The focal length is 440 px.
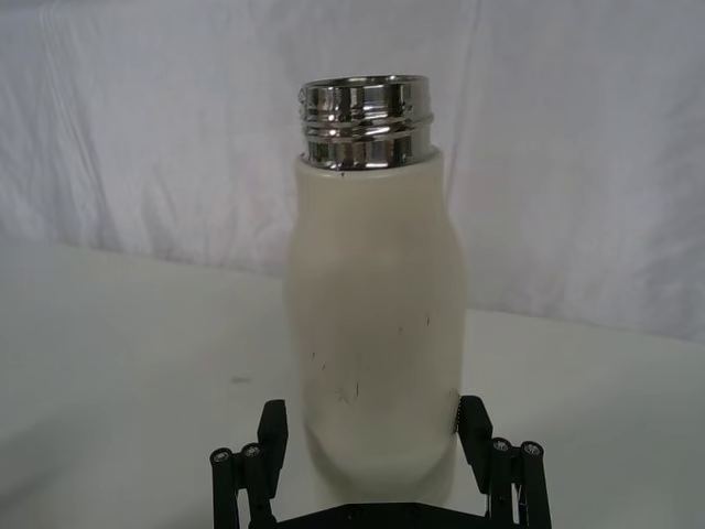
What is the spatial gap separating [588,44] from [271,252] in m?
0.410

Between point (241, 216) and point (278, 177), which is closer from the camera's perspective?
point (278, 177)

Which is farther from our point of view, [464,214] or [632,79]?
[464,214]

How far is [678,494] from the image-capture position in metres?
0.247

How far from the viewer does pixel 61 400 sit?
1.133ft

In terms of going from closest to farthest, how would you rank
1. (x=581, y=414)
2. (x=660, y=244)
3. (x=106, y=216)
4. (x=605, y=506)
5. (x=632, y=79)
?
(x=605, y=506), (x=581, y=414), (x=632, y=79), (x=660, y=244), (x=106, y=216)

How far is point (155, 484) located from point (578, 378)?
1.021ft

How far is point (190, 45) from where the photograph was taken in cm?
49.0

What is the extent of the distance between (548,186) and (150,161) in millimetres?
497

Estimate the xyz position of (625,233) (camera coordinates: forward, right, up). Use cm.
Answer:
(40.8, 25.5, 3.6)

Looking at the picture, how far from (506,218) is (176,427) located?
351 millimetres

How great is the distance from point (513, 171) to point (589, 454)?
10.09 inches

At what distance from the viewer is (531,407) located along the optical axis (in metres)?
0.313

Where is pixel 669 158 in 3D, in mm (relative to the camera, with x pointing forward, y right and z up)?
(370, 270, 98)

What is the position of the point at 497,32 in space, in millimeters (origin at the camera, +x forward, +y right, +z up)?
(371, 122, 206)

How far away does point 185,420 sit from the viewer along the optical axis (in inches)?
12.57

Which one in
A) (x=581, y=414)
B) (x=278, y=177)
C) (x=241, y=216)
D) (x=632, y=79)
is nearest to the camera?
(x=581, y=414)

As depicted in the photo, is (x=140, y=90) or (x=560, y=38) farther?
(x=140, y=90)

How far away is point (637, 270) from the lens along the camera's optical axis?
16.51 inches

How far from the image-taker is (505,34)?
0.369 metres

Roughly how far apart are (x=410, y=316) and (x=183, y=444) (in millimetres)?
232

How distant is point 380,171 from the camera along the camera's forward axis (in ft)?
0.398

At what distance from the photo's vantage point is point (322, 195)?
0.128 meters
